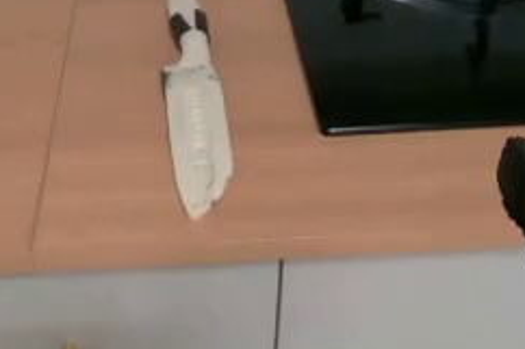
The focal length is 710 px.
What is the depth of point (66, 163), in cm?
48.8
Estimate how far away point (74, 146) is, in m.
0.501
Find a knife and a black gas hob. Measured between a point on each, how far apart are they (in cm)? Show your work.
Knife: at (200, 144), depth ≈ 48.0 cm
Black gas hob: at (495, 3), depth ≈ 60.8 cm
Gap in the image plane ≈ 28.7 cm
Depth gap = 60.8 - 48.0 = 12.8 cm
Distance = √(gap in the image plane² + depth gap²) = √(28.7² + 12.8²) = 31.4 cm
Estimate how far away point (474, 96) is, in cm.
52.4
